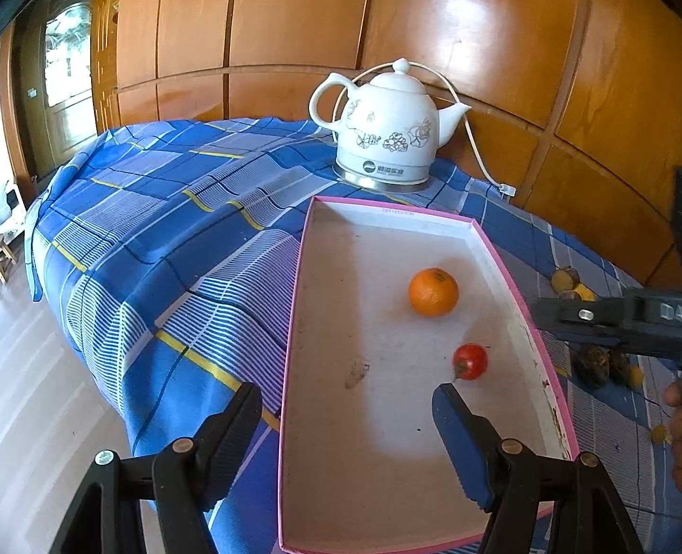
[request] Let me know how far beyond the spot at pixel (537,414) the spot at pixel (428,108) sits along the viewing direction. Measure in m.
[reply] Approximately 0.183 meters.
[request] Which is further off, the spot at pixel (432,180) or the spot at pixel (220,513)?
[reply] The spot at pixel (432,180).
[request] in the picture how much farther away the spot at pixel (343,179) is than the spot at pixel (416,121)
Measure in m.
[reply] Approximately 0.075 meters.
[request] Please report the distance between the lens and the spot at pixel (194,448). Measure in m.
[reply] Approximately 0.064 meters.
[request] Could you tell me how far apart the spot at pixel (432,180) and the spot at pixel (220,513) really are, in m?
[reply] Approximately 0.516 meters.
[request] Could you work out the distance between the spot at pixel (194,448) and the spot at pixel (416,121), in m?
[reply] Approximately 0.408 meters.
